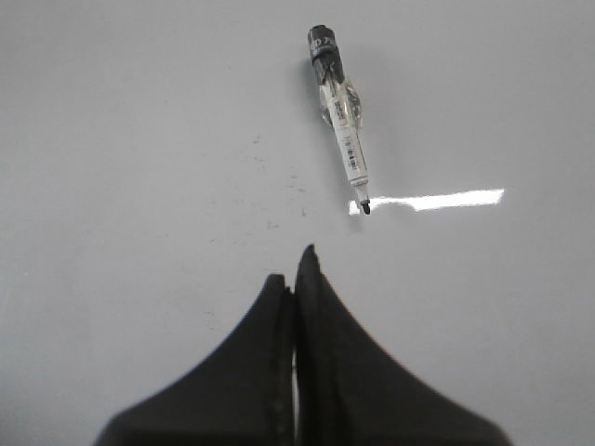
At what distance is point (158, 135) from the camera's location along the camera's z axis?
13.89 inches

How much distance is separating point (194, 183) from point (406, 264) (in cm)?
17.0

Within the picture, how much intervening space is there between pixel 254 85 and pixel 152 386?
238mm

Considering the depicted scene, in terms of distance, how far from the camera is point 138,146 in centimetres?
35.3

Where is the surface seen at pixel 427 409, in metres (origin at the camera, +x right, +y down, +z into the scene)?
(0.018, 0.029, 0.064)

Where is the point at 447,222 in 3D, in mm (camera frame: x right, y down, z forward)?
(110, 15, 335)

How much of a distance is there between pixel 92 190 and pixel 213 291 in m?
0.121

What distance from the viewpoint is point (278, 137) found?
0.348 m

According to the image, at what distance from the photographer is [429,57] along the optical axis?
345mm

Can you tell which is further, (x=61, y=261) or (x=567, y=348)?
(x=61, y=261)

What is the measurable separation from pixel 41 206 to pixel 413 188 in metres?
0.284

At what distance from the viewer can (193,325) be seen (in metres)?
0.340

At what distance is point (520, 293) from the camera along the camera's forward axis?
0.328 m

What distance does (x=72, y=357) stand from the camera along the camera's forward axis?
0.342 metres

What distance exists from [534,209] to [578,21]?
5.69 inches

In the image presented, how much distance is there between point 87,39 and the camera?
361mm

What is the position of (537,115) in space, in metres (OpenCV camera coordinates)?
(0.176, -0.064, 0.338)

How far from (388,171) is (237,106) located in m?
0.125

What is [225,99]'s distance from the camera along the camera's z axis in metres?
0.352
